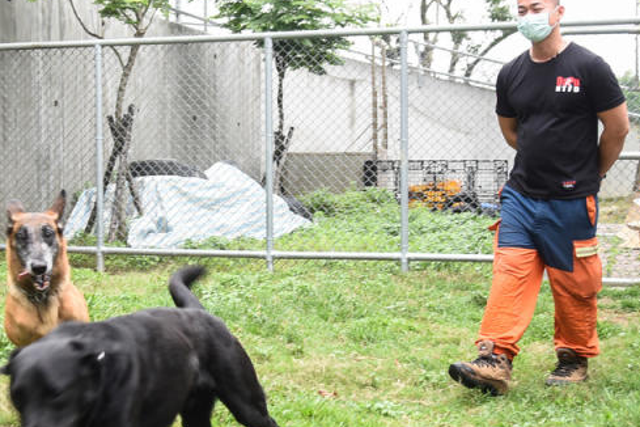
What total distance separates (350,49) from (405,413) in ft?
32.7

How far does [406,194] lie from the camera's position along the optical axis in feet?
29.0

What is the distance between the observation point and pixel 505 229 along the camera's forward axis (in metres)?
5.31

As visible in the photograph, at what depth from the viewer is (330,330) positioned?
21.6ft

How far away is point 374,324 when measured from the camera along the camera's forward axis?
6676 mm

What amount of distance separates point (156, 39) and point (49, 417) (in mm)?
7519

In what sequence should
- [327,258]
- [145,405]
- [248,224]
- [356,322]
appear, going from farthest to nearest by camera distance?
[248,224], [327,258], [356,322], [145,405]

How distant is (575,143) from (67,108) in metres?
8.36

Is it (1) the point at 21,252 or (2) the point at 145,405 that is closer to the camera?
(2) the point at 145,405

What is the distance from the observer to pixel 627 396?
4755mm

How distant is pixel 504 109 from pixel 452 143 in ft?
38.2

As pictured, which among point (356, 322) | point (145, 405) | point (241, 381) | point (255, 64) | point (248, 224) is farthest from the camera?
point (255, 64)

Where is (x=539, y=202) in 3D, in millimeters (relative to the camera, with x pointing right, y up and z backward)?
(1039, 49, -5253)

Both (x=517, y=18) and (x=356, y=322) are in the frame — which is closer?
(x=517, y=18)

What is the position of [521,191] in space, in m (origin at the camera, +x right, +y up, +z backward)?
(0.96, 0.10, -5.31)

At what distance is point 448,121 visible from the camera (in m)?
17.3

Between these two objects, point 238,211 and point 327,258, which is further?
point 238,211

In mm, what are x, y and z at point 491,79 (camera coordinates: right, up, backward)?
(2864, 2240, -18683)

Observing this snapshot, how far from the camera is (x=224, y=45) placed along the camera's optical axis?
16155 mm

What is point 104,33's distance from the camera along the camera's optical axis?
42.7ft

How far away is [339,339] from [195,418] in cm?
311

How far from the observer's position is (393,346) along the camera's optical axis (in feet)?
20.2

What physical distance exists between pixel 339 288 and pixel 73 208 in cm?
455
